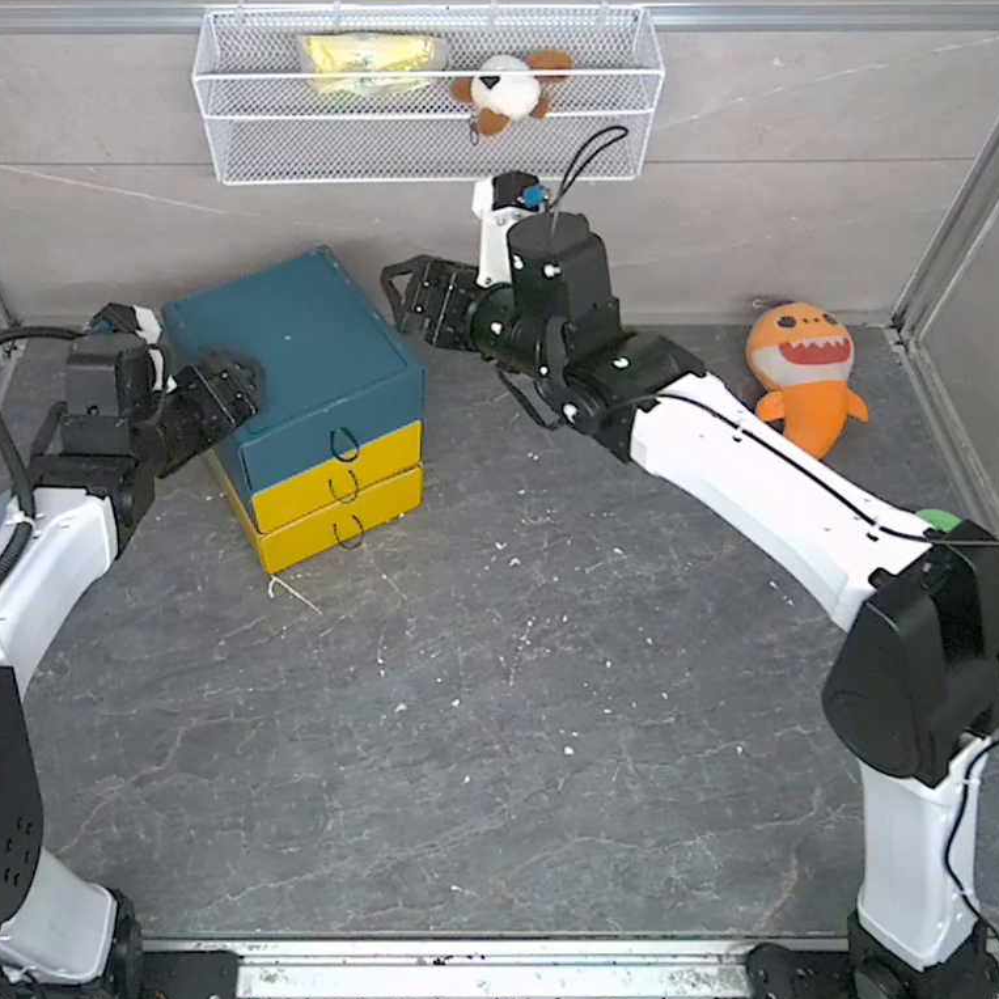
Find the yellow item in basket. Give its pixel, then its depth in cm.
(337, 64), 85.5 cm
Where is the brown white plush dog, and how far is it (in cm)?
(503, 90), 87.2 cm
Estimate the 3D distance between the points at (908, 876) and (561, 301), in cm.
42.7
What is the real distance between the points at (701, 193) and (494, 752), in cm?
67.2
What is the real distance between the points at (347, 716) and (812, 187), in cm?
79.0
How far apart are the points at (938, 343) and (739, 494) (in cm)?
85.1
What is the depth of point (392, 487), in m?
0.984
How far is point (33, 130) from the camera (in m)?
1.058
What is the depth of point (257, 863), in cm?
82.2
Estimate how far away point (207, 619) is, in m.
0.972
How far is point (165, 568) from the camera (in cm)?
101.2
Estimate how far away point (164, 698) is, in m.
0.917
